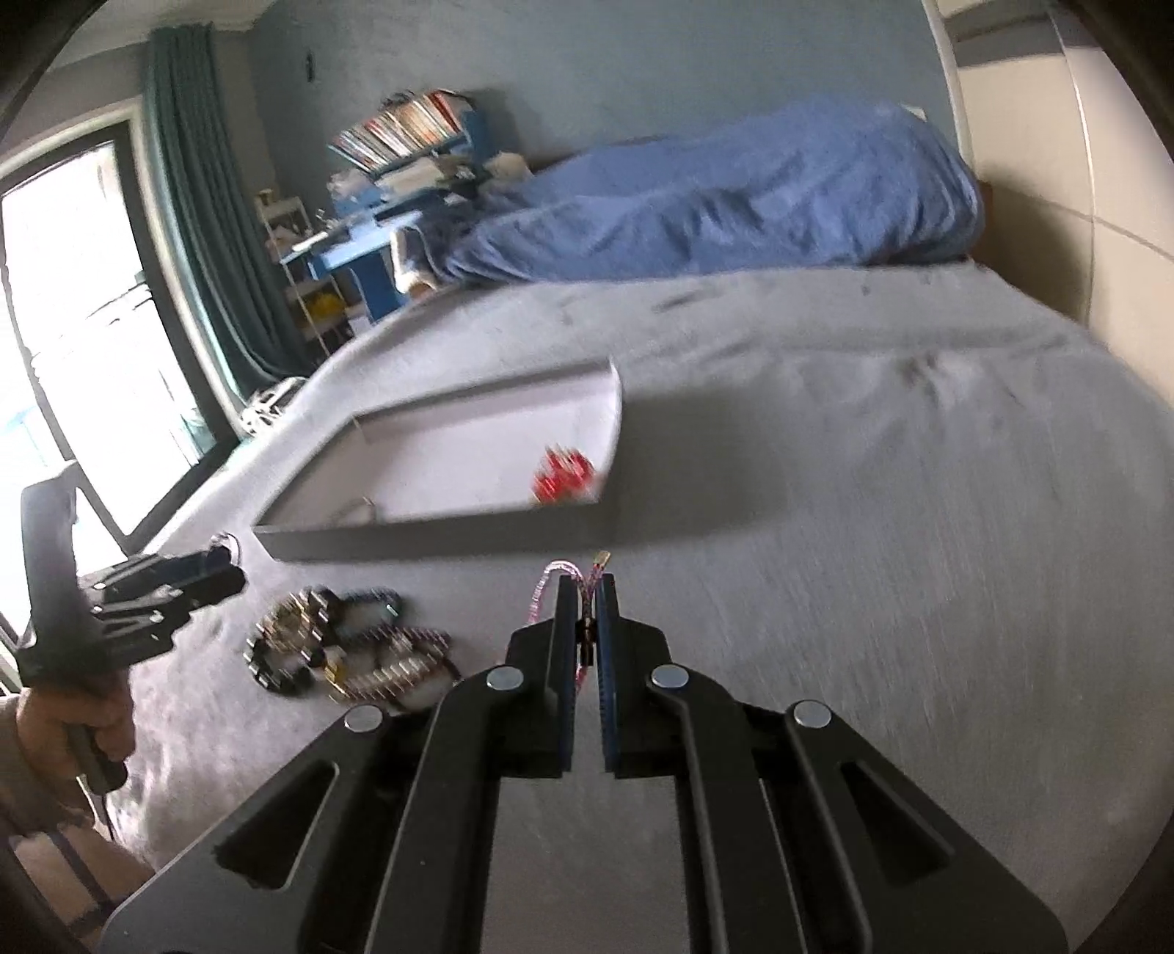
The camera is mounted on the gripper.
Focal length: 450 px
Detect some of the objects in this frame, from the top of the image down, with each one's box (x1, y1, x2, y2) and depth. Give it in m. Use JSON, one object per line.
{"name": "blue blanket", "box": [409, 99, 983, 282], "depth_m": 0.658}
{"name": "blue desk", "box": [307, 211, 420, 322], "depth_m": 1.438}
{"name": "white box", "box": [254, 362, 622, 561], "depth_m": 0.368}
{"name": "beaded bracelet", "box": [325, 625, 459, 702], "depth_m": 0.215}

